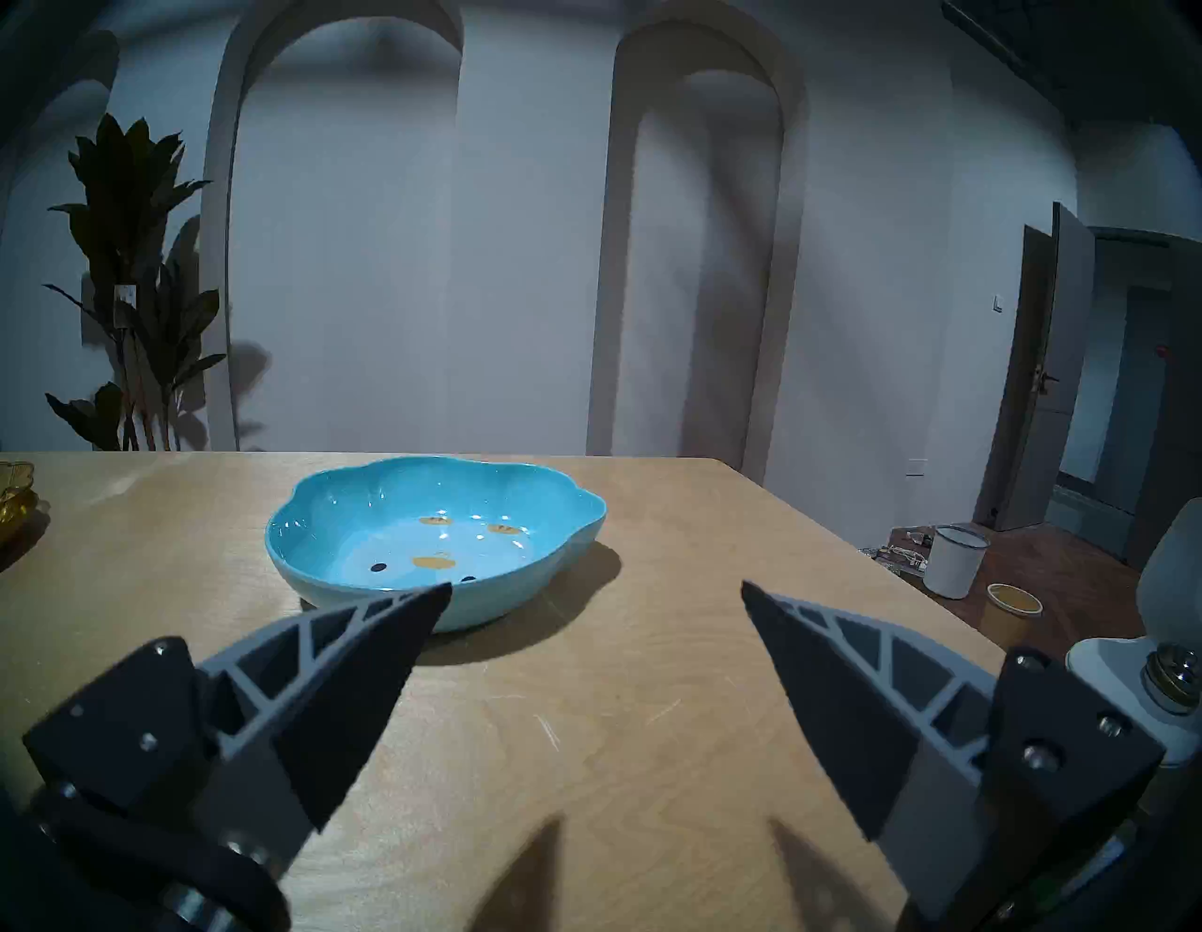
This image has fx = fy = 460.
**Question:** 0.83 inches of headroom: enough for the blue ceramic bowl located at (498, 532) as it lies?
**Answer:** No

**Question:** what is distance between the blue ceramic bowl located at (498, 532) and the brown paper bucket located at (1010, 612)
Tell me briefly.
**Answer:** 68.4 inches

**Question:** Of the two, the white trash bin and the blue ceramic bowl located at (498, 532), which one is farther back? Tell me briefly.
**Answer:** The white trash bin, by depth.

